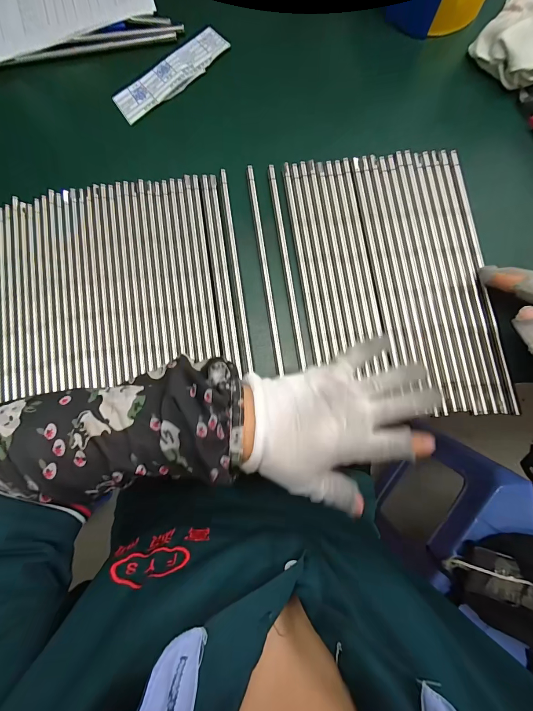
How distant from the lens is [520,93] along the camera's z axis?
292mm

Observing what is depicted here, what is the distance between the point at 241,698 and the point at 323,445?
0.13 m

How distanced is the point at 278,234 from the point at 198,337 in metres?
0.13

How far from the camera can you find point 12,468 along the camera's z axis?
178 millimetres

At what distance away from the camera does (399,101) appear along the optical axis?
32.3 cm

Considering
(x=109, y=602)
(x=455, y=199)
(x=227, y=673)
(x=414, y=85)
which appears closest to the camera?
(x=227, y=673)

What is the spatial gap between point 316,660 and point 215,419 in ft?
0.46

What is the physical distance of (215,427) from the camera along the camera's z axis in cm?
19.4

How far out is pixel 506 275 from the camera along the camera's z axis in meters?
0.24

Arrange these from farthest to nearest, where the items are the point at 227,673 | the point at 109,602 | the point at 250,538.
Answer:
the point at 250,538 > the point at 109,602 > the point at 227,673

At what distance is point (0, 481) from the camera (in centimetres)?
17.5

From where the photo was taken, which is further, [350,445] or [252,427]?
[350,445]

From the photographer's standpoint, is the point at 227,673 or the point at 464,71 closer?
the point at 227,673

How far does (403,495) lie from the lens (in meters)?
0.96

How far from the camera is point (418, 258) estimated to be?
0.28m

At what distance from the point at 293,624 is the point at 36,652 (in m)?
0.13

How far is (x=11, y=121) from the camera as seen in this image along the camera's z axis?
0.36m

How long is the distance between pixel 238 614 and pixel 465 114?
447mm

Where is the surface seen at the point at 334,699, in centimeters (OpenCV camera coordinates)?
(3.3, 16.8, 15.3)

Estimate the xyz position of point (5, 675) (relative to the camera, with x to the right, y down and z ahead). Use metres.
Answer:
(-0.109, 0.134, 0.131)

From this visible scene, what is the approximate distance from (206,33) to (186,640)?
508 mm

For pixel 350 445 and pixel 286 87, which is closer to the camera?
pixel 350 445

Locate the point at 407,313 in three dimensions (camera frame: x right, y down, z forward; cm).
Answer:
(12.5, -3.8, 27.9)
